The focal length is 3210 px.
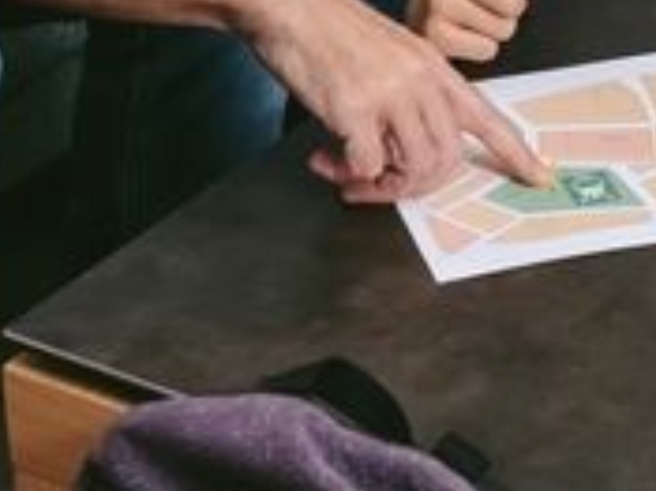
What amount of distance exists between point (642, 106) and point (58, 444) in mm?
374

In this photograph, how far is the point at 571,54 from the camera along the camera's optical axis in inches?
69.4

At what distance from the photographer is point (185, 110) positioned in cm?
199

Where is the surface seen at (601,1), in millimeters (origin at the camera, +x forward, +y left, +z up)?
(1831, -157, 140)

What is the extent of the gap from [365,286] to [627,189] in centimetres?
16

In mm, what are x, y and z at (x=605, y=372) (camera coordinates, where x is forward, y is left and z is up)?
(1449, -126, -58)

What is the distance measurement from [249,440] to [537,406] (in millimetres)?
150

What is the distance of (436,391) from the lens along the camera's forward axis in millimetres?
1440

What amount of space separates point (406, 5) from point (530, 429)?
53cm

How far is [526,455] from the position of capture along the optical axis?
1.39 m

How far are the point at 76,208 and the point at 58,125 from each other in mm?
202

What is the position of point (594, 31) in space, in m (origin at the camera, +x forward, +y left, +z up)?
(1.79, -0.15, 0.12)

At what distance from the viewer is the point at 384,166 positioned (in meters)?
1.61

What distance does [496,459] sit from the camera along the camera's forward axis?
138cm

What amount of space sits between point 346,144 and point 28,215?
0.84m

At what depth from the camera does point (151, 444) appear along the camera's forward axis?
138 centimetres

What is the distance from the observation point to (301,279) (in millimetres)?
1552

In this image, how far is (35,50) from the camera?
85.2 inches
